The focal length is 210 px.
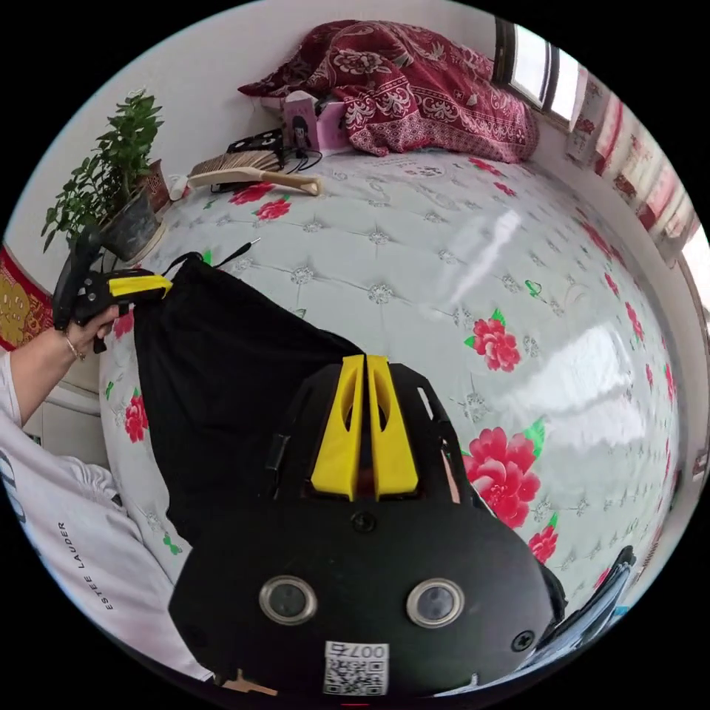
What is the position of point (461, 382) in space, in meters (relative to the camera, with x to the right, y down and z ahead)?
(0.125, 0.022, 0.231)

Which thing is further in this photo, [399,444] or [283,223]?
[283,223]

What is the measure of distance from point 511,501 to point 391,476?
252 millimetres

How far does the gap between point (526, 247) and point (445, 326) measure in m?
0.320

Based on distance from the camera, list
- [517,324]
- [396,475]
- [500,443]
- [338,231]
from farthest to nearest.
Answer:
[338,231] > [517,324] > [500,443] > [396,475]

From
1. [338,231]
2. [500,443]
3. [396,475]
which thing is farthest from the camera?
[338,231]

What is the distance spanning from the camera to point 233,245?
31.3cm

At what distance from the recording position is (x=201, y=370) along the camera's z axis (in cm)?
21.7

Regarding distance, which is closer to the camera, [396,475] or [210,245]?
[396,475]

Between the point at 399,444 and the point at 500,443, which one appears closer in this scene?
the point at 399,444

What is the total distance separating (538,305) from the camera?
0.870 ft

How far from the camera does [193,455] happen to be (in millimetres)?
190

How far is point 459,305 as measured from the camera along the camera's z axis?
264mm

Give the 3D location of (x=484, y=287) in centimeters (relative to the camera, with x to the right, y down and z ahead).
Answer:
(19.6, -11.8, 27.4)

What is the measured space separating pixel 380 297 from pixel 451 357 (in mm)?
120

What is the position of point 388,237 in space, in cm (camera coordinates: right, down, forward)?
(5.2, -20.7, 30.5)

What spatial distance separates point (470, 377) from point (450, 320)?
79mm

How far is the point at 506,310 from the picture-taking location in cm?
26.2

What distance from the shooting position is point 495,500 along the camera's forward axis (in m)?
0.183

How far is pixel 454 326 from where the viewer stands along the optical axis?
25.4 centimetres

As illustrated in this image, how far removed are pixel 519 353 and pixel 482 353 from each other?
65 millimetres

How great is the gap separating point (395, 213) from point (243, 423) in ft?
1.367

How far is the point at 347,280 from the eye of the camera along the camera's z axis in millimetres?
277
